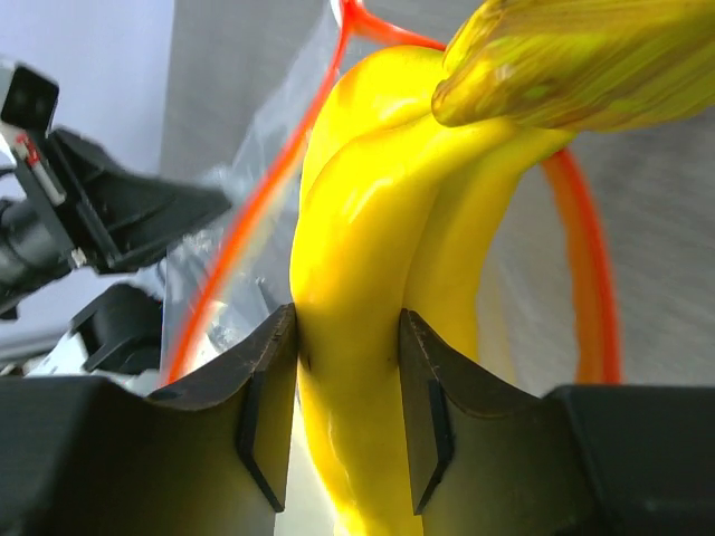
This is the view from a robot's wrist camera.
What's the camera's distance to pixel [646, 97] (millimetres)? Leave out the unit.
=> 97
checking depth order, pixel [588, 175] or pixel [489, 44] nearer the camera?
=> pixel [489, 44]
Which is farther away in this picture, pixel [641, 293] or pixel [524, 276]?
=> pixel [524, 276]
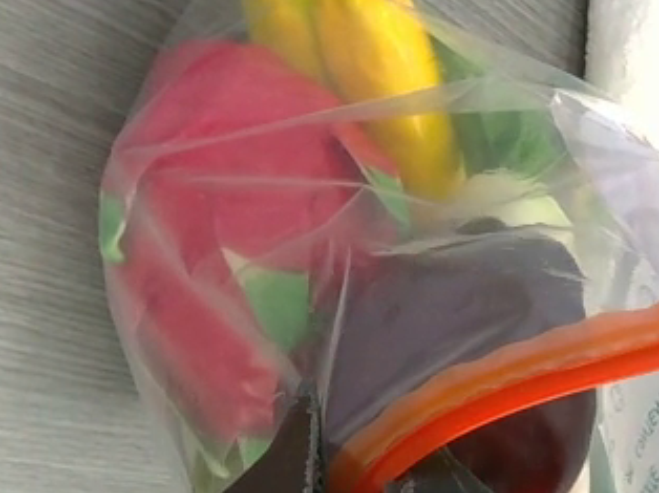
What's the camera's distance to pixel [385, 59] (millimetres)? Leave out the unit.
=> 238
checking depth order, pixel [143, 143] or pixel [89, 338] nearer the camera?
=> pixel [143, 143]
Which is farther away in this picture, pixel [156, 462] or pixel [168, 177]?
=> pixel [156, 462]
